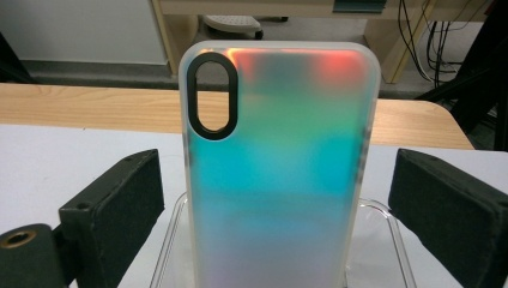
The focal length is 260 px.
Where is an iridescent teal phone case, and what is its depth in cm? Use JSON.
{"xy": [278, 168], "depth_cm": 10.7}
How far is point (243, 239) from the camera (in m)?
0.121
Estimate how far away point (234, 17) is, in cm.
166.6
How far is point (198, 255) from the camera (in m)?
0.126
